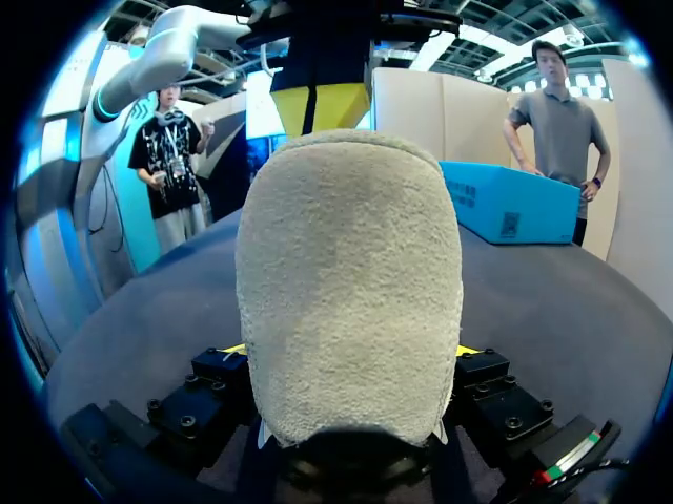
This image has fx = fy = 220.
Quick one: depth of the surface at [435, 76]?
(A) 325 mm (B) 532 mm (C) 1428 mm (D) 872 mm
C

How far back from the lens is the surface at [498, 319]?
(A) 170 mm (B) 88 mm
A

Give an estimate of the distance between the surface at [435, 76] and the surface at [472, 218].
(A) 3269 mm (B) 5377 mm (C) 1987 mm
C

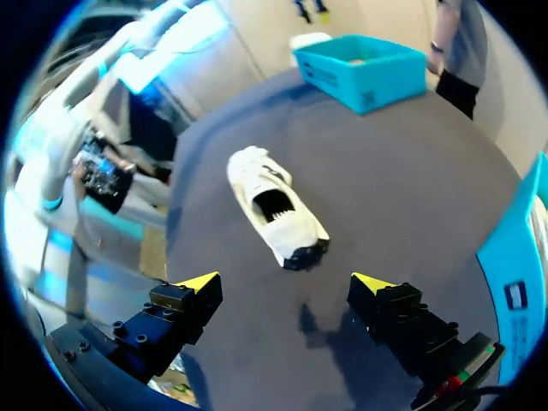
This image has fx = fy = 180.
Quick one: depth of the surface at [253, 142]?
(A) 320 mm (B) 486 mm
B

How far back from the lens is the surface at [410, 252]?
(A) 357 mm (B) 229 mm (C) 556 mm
B

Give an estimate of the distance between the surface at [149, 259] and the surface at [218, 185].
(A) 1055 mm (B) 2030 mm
B

